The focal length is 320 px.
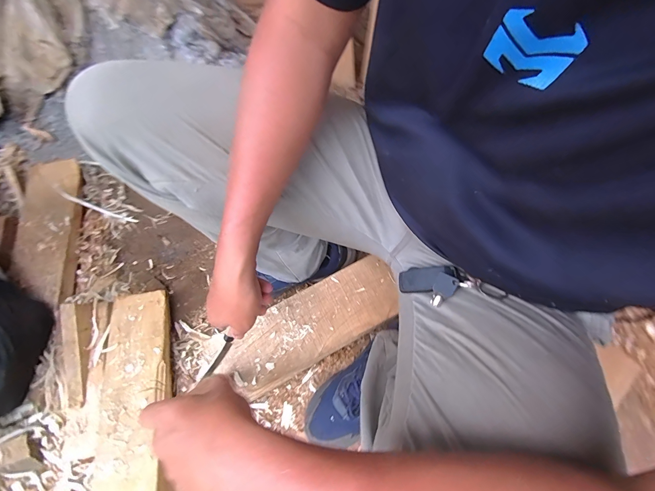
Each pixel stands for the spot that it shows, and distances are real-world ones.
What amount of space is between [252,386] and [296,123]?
0.420m

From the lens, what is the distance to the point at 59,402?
63.1 centimetres

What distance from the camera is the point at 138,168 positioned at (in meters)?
0.348

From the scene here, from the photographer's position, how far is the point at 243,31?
850 millimetres

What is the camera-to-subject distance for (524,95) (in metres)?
0.179

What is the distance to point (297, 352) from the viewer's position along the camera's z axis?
54.1cm

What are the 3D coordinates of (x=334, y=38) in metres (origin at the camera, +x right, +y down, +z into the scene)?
(0.006, -0.185, 0.284)

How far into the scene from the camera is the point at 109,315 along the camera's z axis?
2.078 ft

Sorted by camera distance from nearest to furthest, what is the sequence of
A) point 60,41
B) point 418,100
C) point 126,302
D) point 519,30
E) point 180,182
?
point 519,30 → point 418,100 → point 180,182 → point 126,302 → point 60,41

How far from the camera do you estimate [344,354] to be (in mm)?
633

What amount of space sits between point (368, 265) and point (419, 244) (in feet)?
0.709

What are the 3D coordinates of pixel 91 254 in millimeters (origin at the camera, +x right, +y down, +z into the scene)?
(-536, 19, 722)

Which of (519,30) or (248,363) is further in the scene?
(248,363)

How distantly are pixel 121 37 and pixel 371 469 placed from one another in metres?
1.058

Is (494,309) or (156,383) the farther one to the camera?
(156,383)

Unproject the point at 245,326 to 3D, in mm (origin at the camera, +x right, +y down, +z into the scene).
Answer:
(-99, 99, 386)

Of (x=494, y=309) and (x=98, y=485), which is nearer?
(x=494, y=309)

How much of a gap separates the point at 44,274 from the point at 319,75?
2.420ft

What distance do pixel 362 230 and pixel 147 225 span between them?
593 mm

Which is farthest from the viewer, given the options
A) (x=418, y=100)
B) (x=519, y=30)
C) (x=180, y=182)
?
(x=180, y=182)

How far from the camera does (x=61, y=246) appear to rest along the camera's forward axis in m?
0.699

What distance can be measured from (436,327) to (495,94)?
0.749 ft

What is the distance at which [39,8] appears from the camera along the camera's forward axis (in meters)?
0.750
